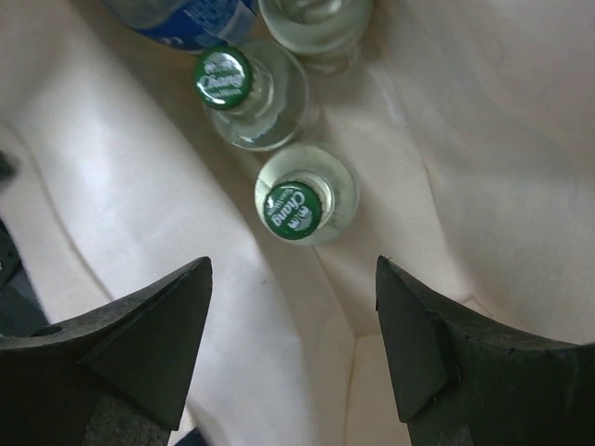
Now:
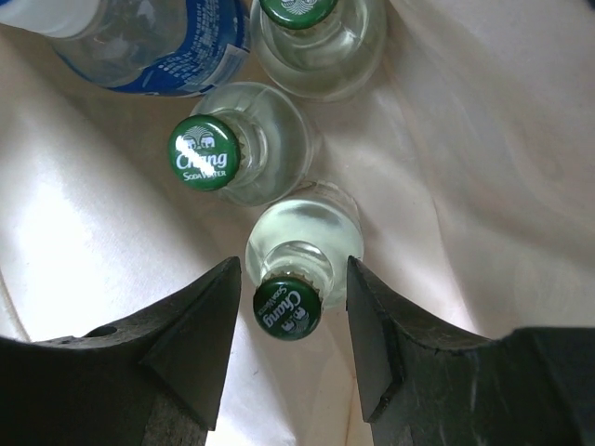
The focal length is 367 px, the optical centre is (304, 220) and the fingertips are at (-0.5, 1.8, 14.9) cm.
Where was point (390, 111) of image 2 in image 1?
[382, 81]
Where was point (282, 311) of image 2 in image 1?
[288, 210]
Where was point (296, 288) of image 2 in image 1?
[300, 190]
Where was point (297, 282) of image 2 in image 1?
[300, 185]
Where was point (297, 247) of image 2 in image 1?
[299, 173]
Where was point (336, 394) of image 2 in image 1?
[339, 346]
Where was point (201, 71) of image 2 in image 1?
[217, 20]
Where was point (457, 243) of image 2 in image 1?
[447, 200]
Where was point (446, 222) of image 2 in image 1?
[437, 182]
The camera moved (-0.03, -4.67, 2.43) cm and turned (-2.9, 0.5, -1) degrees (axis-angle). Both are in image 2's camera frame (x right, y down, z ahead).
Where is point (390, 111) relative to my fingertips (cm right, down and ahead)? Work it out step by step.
Match in image 1: (382, 81)
Lens distortion: small
With the camera's turn undone = (382, 81) rotated by (2.9, -0.5, 1) degrees = (383, 61)
Parallax in y = 61 − 111 = -50 px
Pixels from centre = 61 − 220 = -159 px
Depth = (focal length × move down − pixels from centre × move ahead) / parallax = (367 × (-4.67) − (-159) × 2.43) / (-50) = (-1713.89 − (-386.37)) / (-50) = -1327.52 / (-50) = 26.6 cm
Right of the camera ≈ 6.2 cm
Down from the camera ≈ -8.1 cm
Offset = (right, down, depth) − fingertips = (6.2, -8.1, 26.6) − (-0.5, 1.8, 14.9) = (6.7, -9.9, 11.7) cm
Between the fingers? no
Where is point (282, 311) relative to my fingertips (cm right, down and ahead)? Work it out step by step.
Match in image 1: (288, 210)
Lens distortion: small
With the camera's turn undone = (288, 210) rotated by (2.9, -0.5, 1) degrees = (285, 191)
Parallax in y = 191 − 311 = -120 px
Pixels from centre = 191 − 220 = -29 px
Depth = (focal length × move down − pixels from centre × move ahead) / parallax = (367 × (-4.67) − (-29) × 2.43) / (-120) = (-1713.89 − (-70.47)) / (-120) = -1643.42 / (-120) = 13.7 cm
Right of the camera = (x − centre x) × depth / focal length = (282 − 304) × 13.7 / 367 = -0.8 cm
Down from the camera = (y − centre y) × depth / focal length = (311 − 220) × 13.7 / 367 = 3.4 cm
Offset = (right, down, depth) − fingertips = (-0.8, 3.4, 13.7) − (-0.5, 1.8, 14.9) = (-0.3, 1.6, -1.2) cm
Between the fingers? yes
